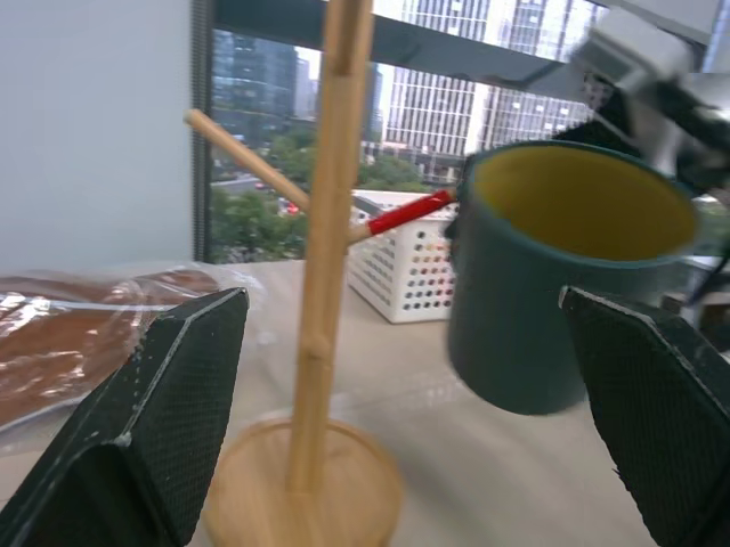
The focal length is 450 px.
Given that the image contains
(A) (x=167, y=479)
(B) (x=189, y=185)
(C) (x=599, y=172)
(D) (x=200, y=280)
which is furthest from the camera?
(B) (x=189, y=185)

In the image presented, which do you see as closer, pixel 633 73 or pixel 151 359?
pixel 151 359

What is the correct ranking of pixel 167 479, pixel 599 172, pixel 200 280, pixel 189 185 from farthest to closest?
1. pixel 189 185
2. pixel 200 280
3. pixel 599 172
4. pixel 167 479

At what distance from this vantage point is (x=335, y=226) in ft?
0.695

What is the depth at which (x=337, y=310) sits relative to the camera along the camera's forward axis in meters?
0.230

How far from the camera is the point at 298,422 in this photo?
10.25 inches

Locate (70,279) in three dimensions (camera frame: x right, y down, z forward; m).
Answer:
(-0.236, 0.003, 0.356)

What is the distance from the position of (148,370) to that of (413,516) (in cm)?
24.3

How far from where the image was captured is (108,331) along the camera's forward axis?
321 mm

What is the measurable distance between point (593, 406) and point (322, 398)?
18.8 centimetres

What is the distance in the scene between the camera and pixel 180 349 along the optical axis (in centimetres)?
6.8

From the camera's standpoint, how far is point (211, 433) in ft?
0.250

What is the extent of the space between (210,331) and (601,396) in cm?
7.3

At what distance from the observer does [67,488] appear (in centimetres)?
5.2

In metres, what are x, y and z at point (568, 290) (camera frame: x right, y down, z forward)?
(0.044, 0.003, 0.097)

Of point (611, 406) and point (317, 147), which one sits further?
point (317, 147)

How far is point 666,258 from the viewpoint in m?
0.161

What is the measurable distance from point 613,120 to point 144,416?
25.7 centimetres

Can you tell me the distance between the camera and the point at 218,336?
0.082 m

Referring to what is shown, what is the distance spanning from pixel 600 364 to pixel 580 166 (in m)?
0.148

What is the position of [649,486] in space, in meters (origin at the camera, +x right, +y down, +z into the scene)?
(0.044, 0.033, 0.069)

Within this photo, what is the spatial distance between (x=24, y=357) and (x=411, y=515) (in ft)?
0.865

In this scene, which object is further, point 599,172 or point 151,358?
point 599,172
